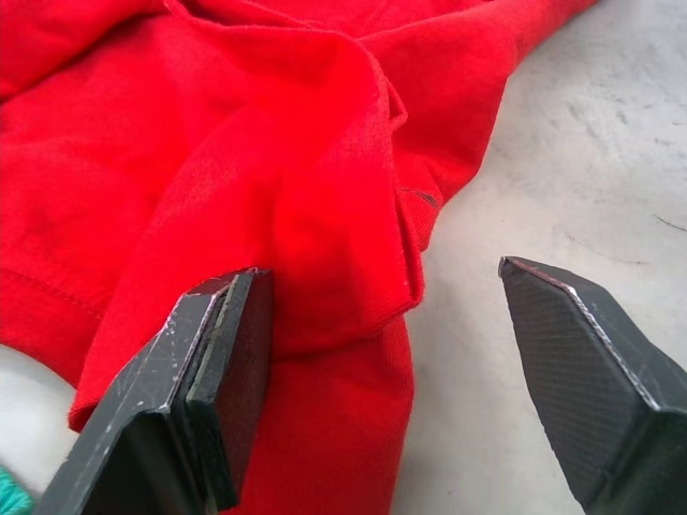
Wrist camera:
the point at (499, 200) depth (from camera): 143mm
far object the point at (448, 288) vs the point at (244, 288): The point at (448, 288)
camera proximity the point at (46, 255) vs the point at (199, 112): The point at (46, 255)
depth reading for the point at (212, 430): 59mm
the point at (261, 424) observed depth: 88mm
